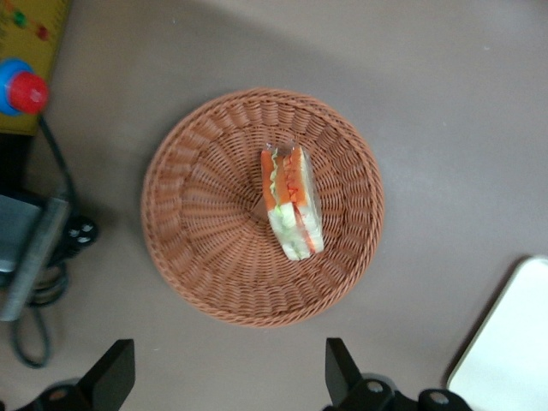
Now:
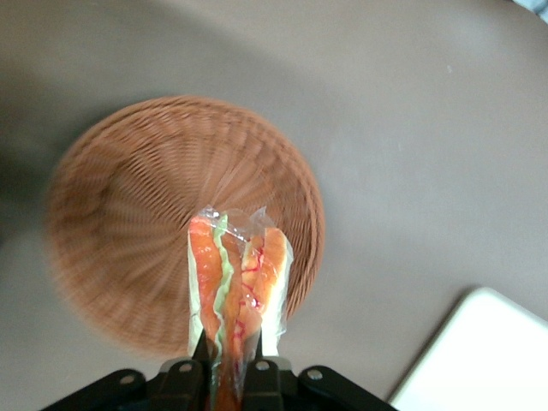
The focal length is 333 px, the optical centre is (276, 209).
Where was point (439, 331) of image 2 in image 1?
[496, 299]
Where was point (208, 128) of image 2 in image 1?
[274, 116]
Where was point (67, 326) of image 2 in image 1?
[156, 302]
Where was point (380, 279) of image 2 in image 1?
[434, 249]
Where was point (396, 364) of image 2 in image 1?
[455, 333]
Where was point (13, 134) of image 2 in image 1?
[112, 135]
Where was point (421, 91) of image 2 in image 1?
[461, 70]
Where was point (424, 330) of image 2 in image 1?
[480, 299]
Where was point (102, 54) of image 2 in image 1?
[182, 62]
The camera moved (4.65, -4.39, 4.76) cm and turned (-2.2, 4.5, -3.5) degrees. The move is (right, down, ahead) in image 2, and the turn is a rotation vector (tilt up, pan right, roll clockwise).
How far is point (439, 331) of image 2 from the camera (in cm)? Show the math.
Match in image 1: (496, 299)
Lens distortion: small
Corrected for the turn = (496, 299) rotated by (2.2, -4.5, 3.5) degrees = (453, 293)
Shift in y = 293 - 331 = -38 px
Pixels from centre = 293 - 209 = 84 px
Depth = (focal length × move down - pixels from centre × move ahead) / shift = (333 × (-4.39) - 84 × 4.76) / (-38) = (-1461.87 - 399.84) / (-38) = -1861.71 / (-38) = 49.0 cm
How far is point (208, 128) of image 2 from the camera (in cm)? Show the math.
Match in image 1: (274, 116)
Lens distortion: small
Corrected for the turn = (274, 116) rotated by (2.2, -4.5, 3.5) degrees = (254, 101)
Shift in x = 254 - 208 = 46 px
Pixels from centre = 254 - 276 = -22 px
Depth = (focal length × move right - pixels from centre × move ahead) / shift = (333 × 4.65 - (-22) × 4.76) / 46 = (1548.45 - (-104.72)) / 46 = 1653.17 / 46 = 35.9 cm
